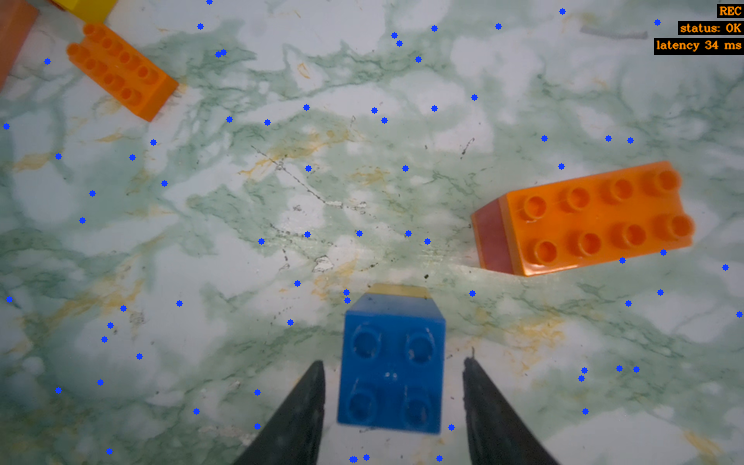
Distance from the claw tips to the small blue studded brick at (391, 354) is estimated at 2 cm.
